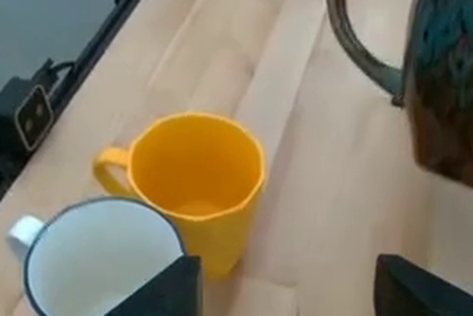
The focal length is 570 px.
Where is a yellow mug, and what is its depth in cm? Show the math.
Pixel: (193, 163)
Edges: (145, 133), (251, 223)
Size in the image = √((251 − 145)² + (223 − 133)²) = 139 px
Physical size ≈ 9.4 cm
Distance from the camera = focal length × physical size ÷ size in the image = 570 × 9.4 ÷ 139 = 38.5 cm
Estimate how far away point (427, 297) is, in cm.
8.6
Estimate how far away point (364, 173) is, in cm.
49.8
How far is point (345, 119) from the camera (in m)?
0.54
